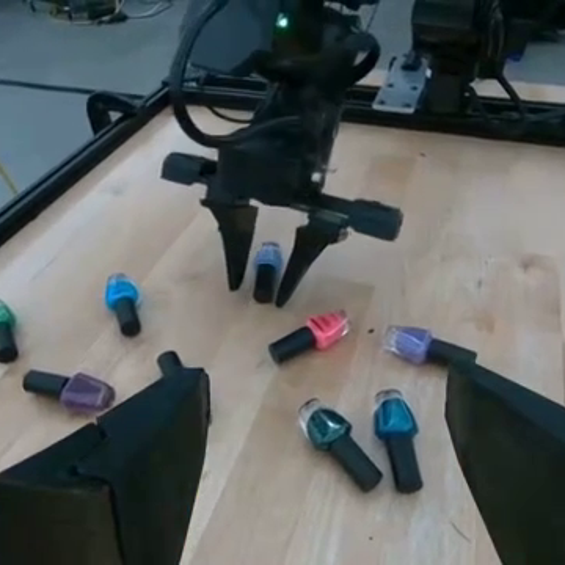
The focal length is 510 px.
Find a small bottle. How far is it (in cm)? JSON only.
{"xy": [325, 328], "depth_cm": 35.9}
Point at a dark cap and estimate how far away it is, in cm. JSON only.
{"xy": [43, 383], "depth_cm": 33.7}
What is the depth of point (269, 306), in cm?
39.9
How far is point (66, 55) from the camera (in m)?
3.439
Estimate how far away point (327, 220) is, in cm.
36.1
